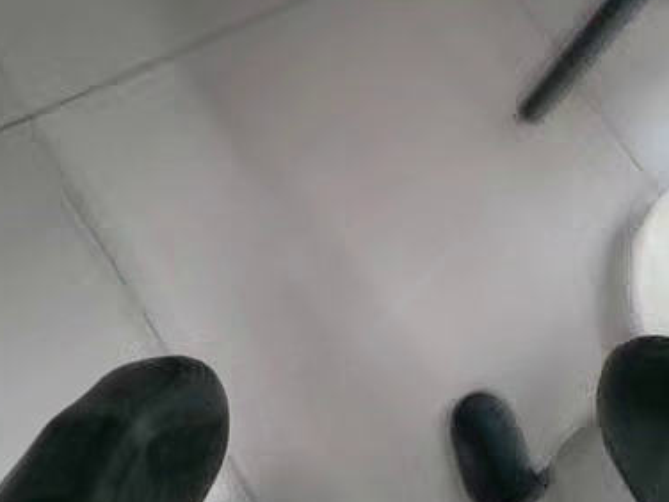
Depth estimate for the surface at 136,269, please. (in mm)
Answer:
658
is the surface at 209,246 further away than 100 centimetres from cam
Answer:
no
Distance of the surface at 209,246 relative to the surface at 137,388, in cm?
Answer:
60.6
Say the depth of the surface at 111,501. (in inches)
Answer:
2.5
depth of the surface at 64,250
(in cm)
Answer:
65.2
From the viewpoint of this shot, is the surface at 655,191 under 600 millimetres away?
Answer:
no
